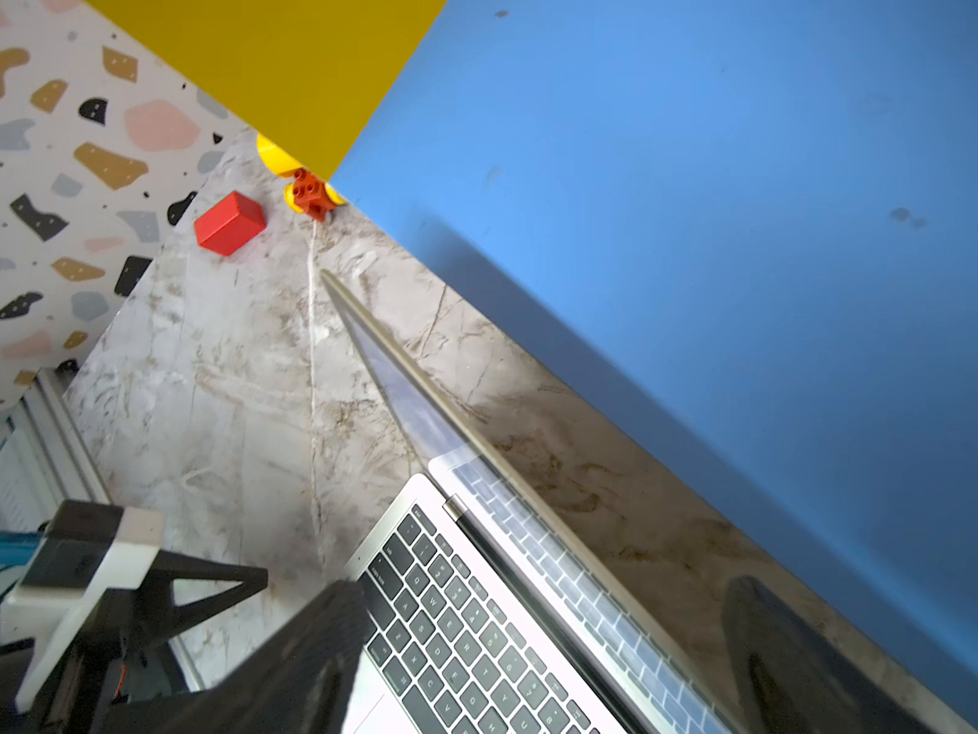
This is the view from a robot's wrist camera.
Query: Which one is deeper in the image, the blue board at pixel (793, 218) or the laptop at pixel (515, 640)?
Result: the laptop
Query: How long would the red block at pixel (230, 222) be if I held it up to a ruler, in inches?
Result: 3 inches
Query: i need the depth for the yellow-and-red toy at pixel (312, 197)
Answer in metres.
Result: 0.37 metres
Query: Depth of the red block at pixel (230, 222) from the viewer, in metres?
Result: 0.40 metres
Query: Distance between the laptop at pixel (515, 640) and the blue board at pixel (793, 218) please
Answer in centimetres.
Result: 28 centimetres
